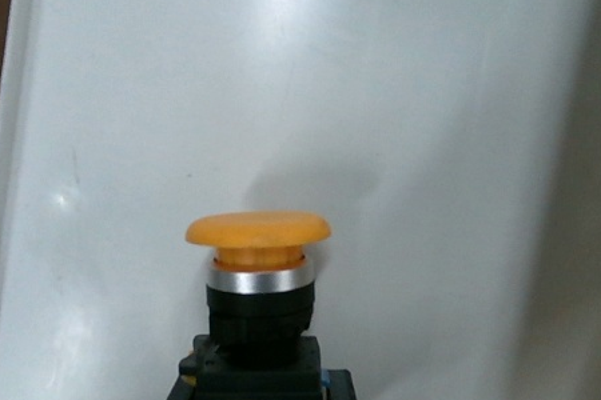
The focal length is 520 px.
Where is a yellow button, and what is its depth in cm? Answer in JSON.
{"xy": [251, 240], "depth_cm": 13.2}
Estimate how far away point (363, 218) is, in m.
0.171
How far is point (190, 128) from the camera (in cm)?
17.1
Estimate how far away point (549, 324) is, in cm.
17.4
